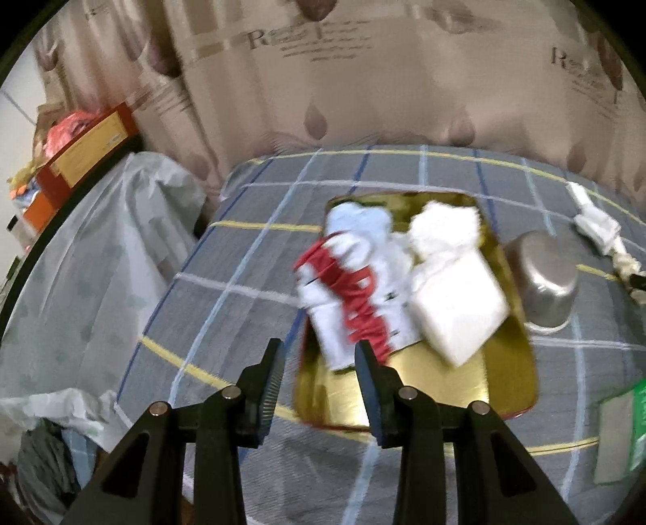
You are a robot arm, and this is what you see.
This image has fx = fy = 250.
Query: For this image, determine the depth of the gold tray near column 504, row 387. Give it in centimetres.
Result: 14.8 cm
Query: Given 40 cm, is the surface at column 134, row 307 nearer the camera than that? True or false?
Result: false
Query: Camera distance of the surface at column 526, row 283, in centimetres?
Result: 17.7 cm
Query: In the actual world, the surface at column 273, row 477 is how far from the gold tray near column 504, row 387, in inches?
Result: 8.1 in
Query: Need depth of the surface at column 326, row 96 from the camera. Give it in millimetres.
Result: 377 mm
